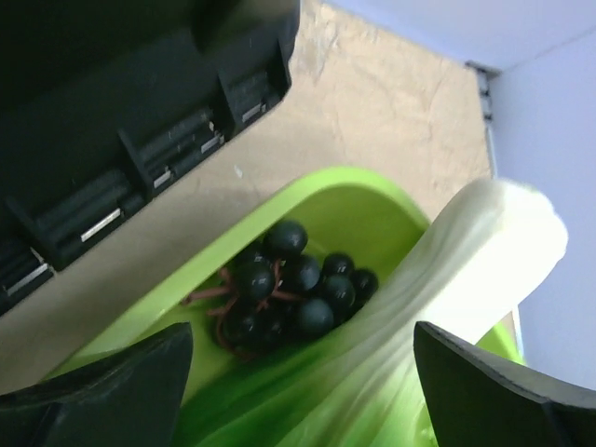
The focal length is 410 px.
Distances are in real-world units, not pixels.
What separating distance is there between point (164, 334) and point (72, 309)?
8.6 cm

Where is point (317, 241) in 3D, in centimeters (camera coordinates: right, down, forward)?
(1.1, 1.0, 22.8)

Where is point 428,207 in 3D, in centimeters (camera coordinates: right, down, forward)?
(11.1, -1.4, 34.0)

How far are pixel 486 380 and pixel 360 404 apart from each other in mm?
81

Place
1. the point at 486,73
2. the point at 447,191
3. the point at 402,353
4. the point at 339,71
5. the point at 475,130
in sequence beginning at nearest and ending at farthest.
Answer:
the point at 402,353 < the point at 339,71 < the point at 447,191 < the point at 475,130 < the point at 486,73

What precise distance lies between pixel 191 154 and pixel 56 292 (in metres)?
0.117

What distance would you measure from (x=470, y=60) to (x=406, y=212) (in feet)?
1.047

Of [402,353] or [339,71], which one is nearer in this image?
[402,353]

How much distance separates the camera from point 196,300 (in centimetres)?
19.4

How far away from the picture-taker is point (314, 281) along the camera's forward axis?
0.197m

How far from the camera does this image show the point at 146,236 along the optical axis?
0.675ft

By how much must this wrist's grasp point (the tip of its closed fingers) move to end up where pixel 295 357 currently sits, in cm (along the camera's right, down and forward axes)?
(-0.2, 2.2, 3.5)

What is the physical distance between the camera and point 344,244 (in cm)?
23.0

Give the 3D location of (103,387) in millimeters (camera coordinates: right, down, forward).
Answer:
(-39, 33, 82)

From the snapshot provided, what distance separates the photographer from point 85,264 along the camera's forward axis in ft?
0.616

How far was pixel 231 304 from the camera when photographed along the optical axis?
19.5 cm

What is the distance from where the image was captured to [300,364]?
0.174 m

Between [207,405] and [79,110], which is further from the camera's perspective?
[207,405]

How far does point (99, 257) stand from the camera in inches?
7.54

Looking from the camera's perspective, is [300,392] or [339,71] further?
[339,71]

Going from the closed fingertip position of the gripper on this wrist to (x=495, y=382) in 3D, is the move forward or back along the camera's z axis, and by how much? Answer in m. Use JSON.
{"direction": "back", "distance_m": 0.064}

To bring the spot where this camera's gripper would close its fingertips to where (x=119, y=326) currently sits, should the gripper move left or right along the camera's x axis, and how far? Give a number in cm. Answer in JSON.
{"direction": "left", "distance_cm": 5.6}

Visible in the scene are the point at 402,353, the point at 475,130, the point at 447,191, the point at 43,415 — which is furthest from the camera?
the point at 475,130

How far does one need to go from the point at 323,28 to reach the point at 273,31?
219 mm

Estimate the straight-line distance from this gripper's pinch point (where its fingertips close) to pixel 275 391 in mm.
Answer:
38

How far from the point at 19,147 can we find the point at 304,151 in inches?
8.48

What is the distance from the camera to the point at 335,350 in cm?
17.0
